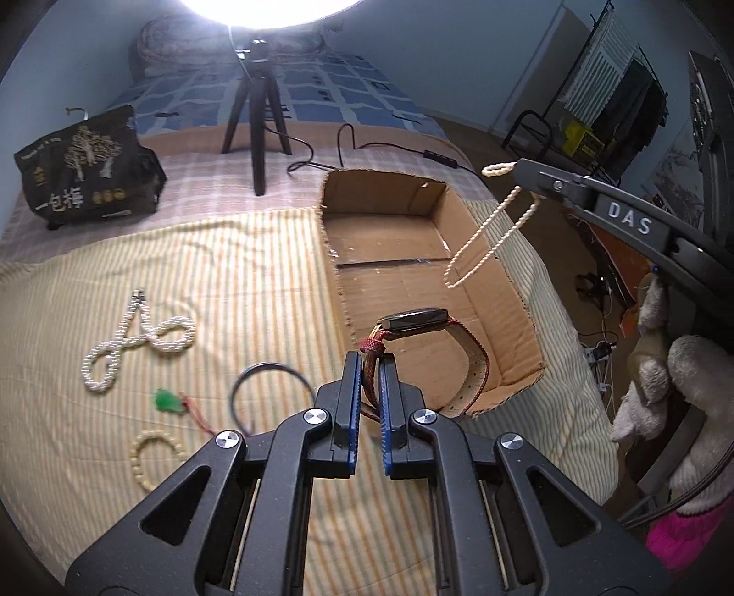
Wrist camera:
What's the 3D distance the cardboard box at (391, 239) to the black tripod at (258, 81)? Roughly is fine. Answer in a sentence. The actual distance between the cardboard box at (391, 239) and the black tripod at (258, 81) is close to 257 millimetres.
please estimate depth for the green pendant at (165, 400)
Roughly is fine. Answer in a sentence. The z-distance from the camera to the green pendant at (165, 400) is 177 millimetres.
